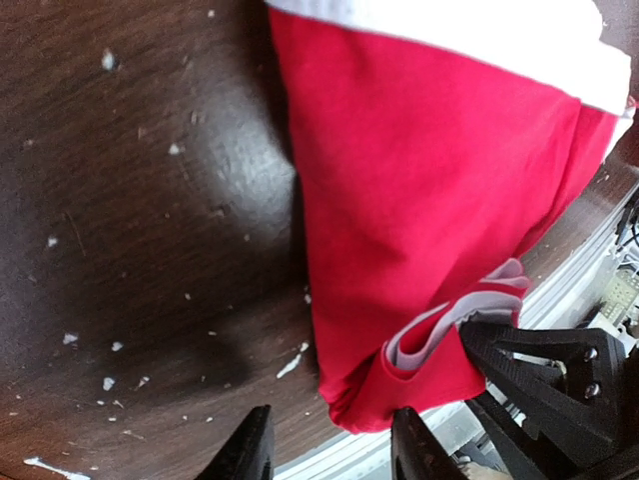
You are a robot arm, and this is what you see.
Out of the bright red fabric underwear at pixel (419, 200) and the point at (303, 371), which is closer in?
The bright red fabric underwear at pixel (419, 200)

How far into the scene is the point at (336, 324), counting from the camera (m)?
0.088m

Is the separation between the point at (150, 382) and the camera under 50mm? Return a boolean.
False

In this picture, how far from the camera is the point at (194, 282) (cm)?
7.2cm

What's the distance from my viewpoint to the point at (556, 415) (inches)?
3.7in

